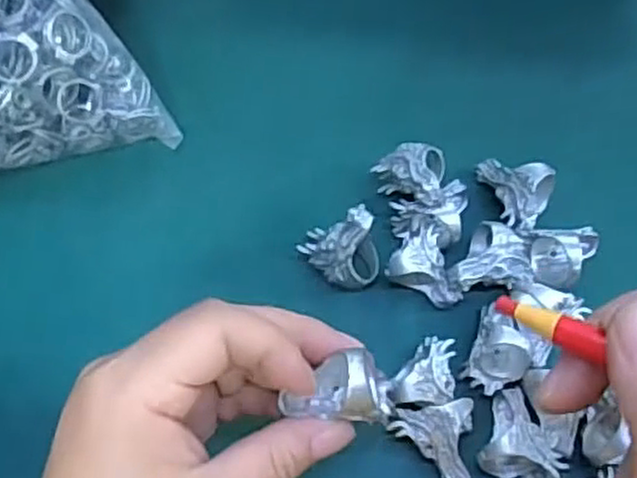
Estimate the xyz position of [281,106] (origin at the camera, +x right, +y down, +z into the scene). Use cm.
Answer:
(-1.9, -7.0, 38.1)

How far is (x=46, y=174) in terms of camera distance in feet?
1.196

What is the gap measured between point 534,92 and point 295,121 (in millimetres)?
133

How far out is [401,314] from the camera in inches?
13.05

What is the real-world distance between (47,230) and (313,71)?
0.160 m

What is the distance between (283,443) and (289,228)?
141mm

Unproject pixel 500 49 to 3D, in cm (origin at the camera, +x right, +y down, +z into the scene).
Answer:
(10.2, -10.6, 40.1)

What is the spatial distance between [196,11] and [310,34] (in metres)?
0.067

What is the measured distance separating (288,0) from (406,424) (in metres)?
0.249

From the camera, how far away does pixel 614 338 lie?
0.571 ft

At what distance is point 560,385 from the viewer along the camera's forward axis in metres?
0.196

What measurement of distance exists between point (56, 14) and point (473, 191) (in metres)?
0.210

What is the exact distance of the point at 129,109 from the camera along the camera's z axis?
35.3cm

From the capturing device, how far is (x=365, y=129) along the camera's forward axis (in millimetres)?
373

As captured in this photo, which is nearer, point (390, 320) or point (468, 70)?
point (390, 320)

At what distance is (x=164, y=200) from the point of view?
1.178ft

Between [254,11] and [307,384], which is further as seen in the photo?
[254,11]

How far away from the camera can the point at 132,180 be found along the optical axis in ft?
1.192

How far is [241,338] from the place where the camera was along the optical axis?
0.724ft

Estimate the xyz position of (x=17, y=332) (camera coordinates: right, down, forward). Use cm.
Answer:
(-13.6, 4.3, 33.1)

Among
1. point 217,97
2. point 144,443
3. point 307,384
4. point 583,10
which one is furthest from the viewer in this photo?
point 583,10

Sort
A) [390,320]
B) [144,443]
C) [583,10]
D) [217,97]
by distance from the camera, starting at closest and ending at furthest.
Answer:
1. [144,443]
2. [390,320]
3. [217,97]
4. [583,10]

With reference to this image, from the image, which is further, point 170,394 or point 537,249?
point 537,249
